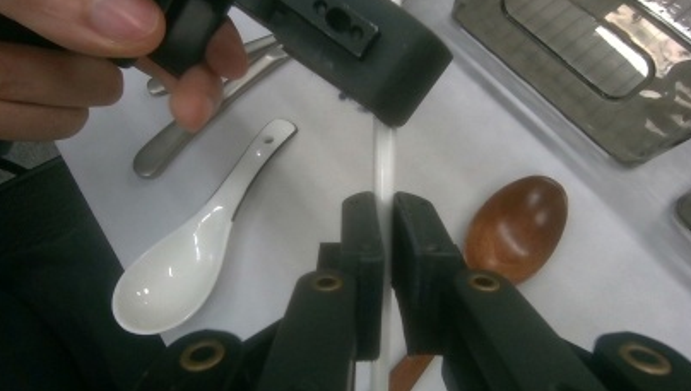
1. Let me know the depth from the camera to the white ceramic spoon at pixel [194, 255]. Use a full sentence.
The white ceramic spoon at pixel [194, 255] has a depth from the camera of 190 mm.
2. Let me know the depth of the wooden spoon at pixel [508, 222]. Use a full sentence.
The wooden spoon at pixel [508, 222] has a depth from the camera of 186 mm.
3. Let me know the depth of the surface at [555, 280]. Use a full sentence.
The surface at [555, 280] has a depth from the camera of 192 mm.
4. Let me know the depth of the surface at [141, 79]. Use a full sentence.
The surface at [141, 79] has a depth from the camera of 239 mm.
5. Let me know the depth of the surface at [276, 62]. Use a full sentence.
The surface at [276, 62] has a depth from the camera of 236 mm.
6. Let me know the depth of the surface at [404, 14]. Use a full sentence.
The surface at [404, 14] has a depth from the camera of 89 mm.
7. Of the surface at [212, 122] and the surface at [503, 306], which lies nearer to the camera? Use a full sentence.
For the surface at [212, 122] versus the surface at [503, 306], closer to the camera is the surface at [503, 306].
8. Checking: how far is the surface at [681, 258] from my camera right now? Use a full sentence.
The camera's distance to the surface at [681, 258] comes out to 193 mm.
